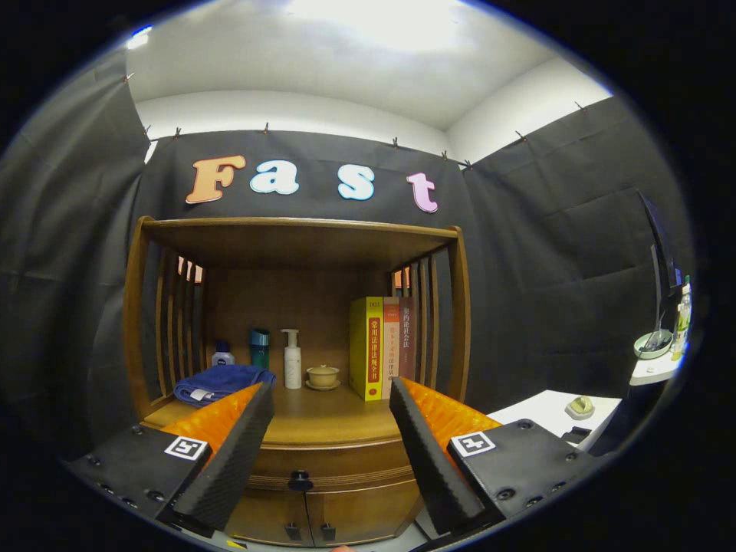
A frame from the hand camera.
- Point to the white pump bottle. Answer "N/A" if you can't see it.
- (292, 359)
- Could you estimate how far the small lidded bowl is from the camera? Answer "N/A" if you can't see it.
- I'd say 0.730 meters.
- How long would a straight line from point (245, 357) to point (304, 333) be?
- The distance is about 0.234 meters.
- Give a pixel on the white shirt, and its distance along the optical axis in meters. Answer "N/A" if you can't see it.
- N/A
